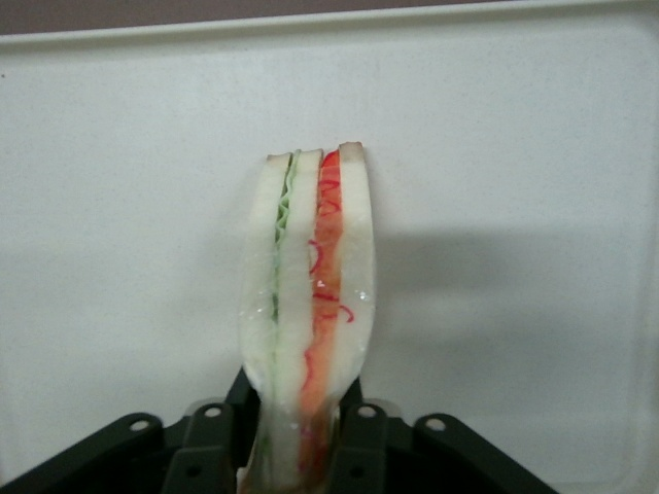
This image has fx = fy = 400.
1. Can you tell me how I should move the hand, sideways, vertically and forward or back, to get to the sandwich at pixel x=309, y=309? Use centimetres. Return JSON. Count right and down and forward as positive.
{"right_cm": 0.4, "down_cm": -3.8, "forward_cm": -2.6}
